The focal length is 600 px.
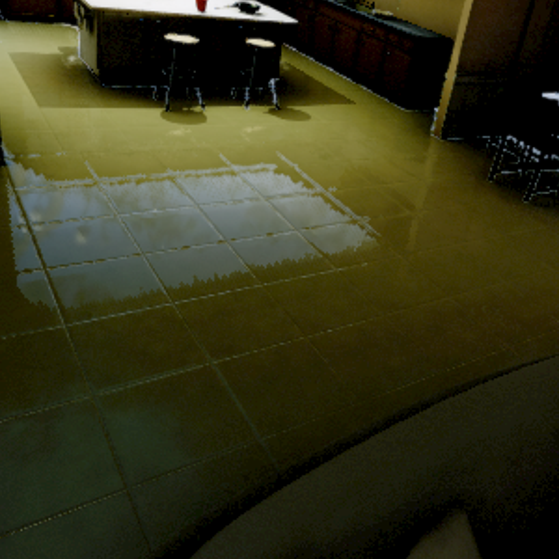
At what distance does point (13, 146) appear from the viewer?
4632 millimetres

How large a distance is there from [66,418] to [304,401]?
940 mm

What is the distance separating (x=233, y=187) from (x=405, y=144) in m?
2.16

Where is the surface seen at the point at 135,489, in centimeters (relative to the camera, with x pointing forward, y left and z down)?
(228, 48, 73)

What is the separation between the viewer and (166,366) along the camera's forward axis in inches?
111

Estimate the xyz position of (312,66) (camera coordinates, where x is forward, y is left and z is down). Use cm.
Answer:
(804, -47, -295)

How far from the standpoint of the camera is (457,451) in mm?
1364

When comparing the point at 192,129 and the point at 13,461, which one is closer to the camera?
the point at 13,461

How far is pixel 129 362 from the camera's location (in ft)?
9.26

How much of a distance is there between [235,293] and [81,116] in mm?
2838

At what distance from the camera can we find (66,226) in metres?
3.75

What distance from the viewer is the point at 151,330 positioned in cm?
302

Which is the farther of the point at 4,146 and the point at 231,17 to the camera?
the point at 231,17

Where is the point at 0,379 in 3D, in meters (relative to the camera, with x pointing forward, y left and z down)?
(2.69, 1.10, 0.39)

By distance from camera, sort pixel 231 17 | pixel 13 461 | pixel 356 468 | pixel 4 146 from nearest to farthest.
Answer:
pixel 356 468 → pixel 13 461 → pixel 4 146 → pixel 231 17

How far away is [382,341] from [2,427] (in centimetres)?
168

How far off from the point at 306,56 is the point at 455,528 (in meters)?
8.13

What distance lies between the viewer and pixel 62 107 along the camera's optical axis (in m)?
5.44

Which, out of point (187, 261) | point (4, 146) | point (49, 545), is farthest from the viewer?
point (4, 146)

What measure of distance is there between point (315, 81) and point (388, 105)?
41.7 inches

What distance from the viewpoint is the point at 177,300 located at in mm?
3235

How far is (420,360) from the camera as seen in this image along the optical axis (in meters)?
2.99

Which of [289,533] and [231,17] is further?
[231,17]
